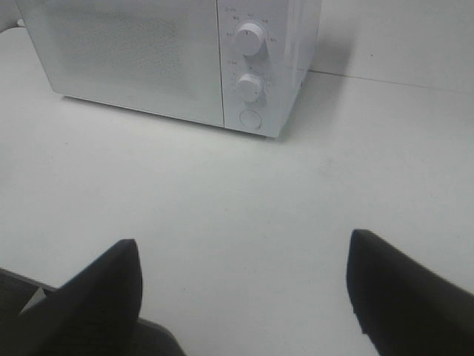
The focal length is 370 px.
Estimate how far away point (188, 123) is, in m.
0.633
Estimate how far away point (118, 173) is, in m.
0.547
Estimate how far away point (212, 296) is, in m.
0.410
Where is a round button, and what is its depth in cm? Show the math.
Position in the image: (250, 119)
Edge pixels: (241, 120), (261, 120)
Apparent span = 261 - 241 = 20 px
Real span ≈ 3.3 cm
Distance from the camera = focal length · real span / apparent span = 370 · 3.3 / 20 = 61.0 cm
